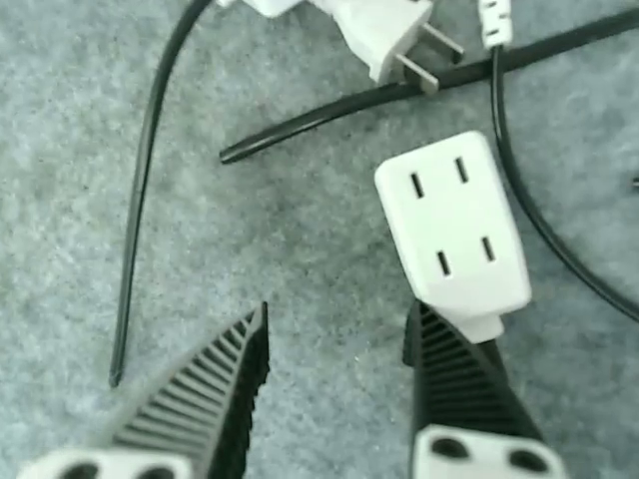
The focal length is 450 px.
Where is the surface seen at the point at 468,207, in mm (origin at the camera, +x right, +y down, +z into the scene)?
(39, -9, 117)

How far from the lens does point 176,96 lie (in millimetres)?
149

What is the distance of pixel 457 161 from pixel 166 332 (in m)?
0.107

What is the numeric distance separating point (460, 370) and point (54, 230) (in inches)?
5.49

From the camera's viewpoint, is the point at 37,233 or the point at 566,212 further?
the point at 37,233

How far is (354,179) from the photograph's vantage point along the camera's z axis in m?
0.142

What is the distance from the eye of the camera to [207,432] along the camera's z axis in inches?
3.14

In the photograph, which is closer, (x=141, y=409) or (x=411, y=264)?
(x=141, y=409)

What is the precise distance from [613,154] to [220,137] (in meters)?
0.119

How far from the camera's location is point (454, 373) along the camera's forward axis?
0.088m

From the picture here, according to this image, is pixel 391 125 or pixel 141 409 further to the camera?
pixel 391 125

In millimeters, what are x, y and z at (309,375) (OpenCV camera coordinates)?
(-3, 44, 145)

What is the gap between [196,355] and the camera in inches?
3.92

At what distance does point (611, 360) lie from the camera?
0.133 m

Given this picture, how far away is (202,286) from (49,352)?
0.198ft

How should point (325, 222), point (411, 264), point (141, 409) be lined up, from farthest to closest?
1. point (325, 222)
2. point (411, 264)
3. point (141, 409)

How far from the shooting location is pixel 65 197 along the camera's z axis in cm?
15.5

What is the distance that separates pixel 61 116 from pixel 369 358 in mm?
132

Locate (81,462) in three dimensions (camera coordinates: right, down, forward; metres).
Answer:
(-0.037, 0.035, 0.070)

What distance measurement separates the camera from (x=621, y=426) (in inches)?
5.24

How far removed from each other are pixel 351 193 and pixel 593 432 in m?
0.102

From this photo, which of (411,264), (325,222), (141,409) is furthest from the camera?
(325,222)

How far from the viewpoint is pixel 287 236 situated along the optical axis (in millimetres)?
145
